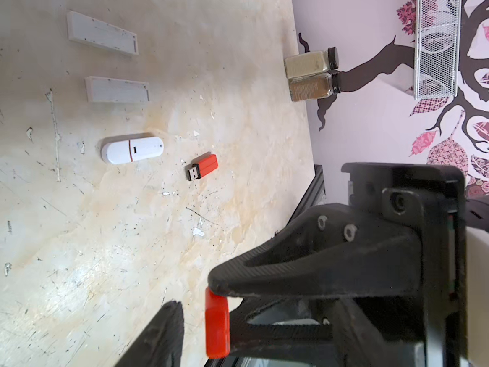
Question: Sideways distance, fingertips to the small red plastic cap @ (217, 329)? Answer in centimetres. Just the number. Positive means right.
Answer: -1.3

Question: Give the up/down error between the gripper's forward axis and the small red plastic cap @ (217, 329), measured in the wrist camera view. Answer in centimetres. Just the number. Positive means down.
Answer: 0.7

